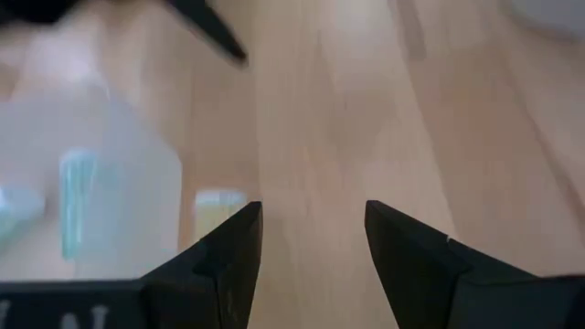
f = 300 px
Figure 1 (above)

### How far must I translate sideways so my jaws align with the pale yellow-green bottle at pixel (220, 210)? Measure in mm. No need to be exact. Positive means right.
-53

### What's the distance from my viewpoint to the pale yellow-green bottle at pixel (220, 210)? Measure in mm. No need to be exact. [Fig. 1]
170

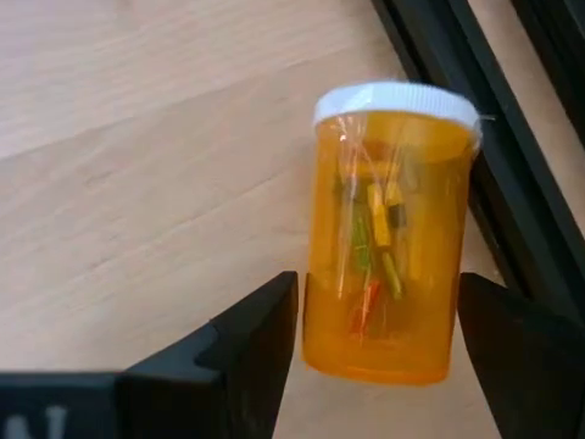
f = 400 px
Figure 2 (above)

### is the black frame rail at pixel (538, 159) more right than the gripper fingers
Yes

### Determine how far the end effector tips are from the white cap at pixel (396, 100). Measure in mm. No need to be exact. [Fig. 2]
50

